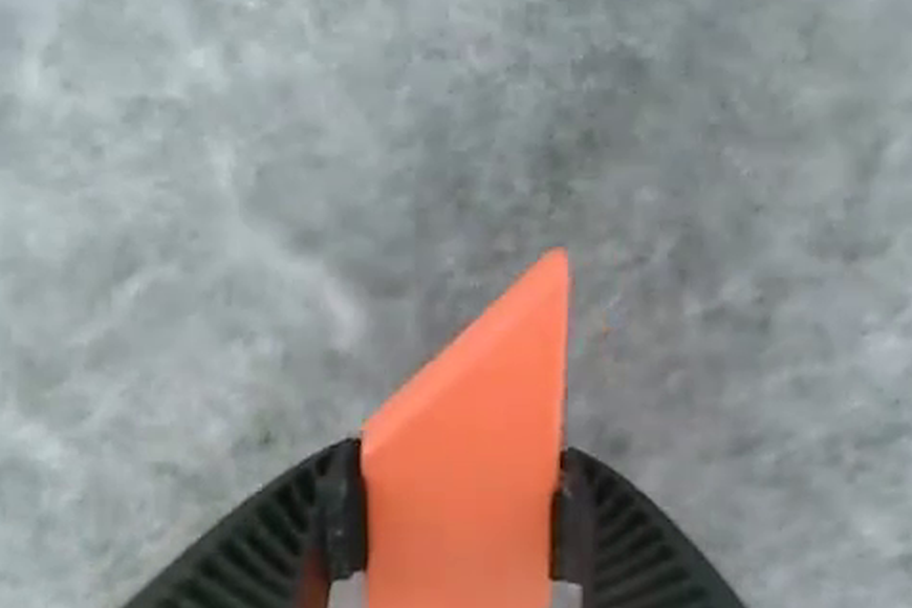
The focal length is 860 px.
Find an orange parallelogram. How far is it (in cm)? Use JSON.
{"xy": [459, 452], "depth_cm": 12.0}
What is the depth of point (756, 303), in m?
0.161
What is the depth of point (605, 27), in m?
0.154
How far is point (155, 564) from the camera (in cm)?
16.0
